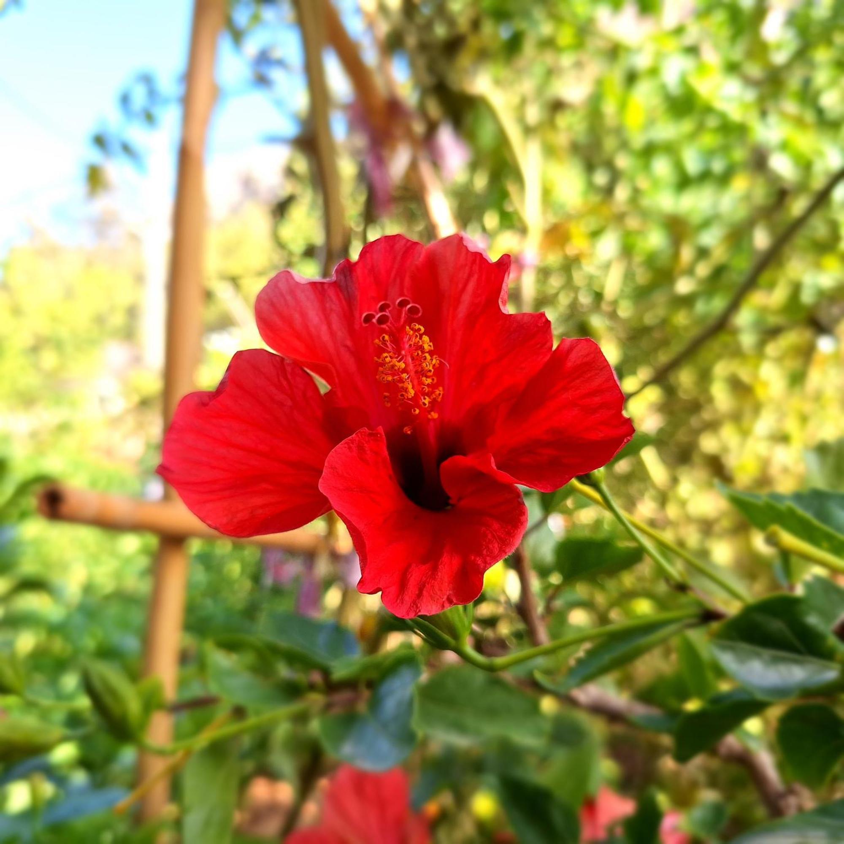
* **the green flower stem located at x=578, y=638 distance from the green leaf located at x=613, y=655:** 0.6 inches.
* **the green flower stem located at x=578, y=638 depth value:** 9.9 inches.
* **estimated depth of the green leaf located at x=613, y=655:** 10.4 inches.
